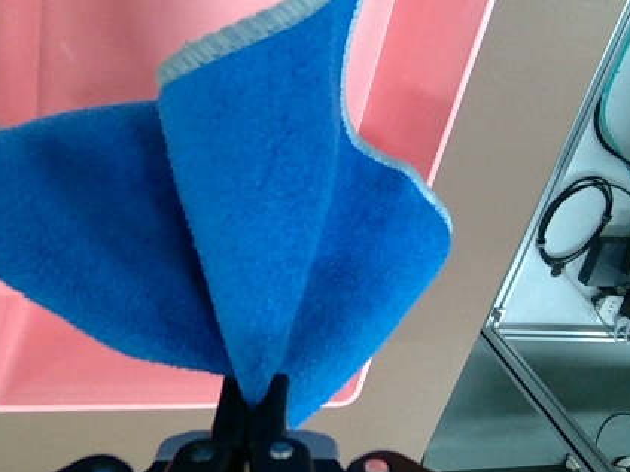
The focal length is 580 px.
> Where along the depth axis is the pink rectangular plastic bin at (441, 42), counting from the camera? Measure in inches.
~13.0 inches
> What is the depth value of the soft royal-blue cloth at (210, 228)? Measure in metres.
~0.146 metres
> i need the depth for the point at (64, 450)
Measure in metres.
~0.505 metres
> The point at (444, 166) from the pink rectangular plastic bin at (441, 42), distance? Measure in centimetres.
~14.1 centimetres
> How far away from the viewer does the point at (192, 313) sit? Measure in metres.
~0.160 metres
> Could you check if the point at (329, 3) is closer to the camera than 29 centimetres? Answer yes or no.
yes
